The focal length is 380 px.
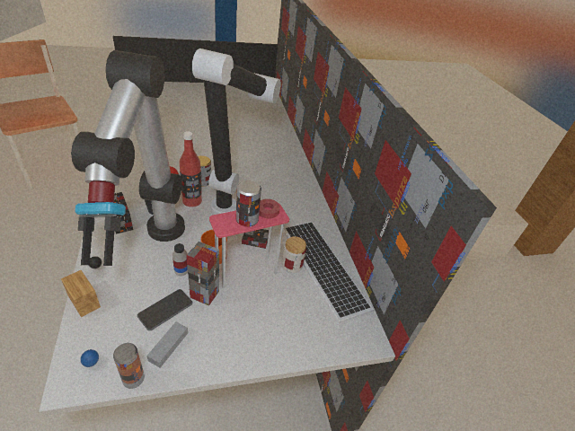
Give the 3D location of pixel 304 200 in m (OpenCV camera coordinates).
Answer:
(0.070, -0.062, 1.599)

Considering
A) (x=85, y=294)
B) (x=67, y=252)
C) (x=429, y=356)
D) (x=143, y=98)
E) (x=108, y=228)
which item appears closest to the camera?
(x=108, y=228)

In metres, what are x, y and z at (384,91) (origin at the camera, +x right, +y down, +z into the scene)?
(0.279, -0.360, 1.101)

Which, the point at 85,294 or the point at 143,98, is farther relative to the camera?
the point at 85,294

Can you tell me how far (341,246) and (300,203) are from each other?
27.6cm

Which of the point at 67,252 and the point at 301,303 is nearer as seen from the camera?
the point at 301,303

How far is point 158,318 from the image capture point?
109.8 cm

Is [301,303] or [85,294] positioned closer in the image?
[85,294]

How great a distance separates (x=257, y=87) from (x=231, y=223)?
17.07 inches

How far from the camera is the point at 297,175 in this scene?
68.19 inches

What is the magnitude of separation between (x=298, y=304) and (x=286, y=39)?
5.116 ft

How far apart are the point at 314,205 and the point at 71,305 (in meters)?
0.93

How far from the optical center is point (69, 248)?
91.60 inches

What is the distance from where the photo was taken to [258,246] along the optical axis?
136.2 cm

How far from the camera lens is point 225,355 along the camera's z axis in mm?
1046

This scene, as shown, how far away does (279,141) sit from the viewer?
1941 millimetres

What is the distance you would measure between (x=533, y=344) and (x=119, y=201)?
231.4 cm

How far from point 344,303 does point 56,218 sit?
7.064 ft

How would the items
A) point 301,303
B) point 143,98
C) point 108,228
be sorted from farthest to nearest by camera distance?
1. point 301,303
2. point 143,98
3. point 108,228

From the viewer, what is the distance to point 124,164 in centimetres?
92.6

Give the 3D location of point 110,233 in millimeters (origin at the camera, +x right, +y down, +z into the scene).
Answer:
(-416, 41, 892)

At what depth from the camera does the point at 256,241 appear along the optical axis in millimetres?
1351

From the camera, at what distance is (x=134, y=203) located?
1.47 meters
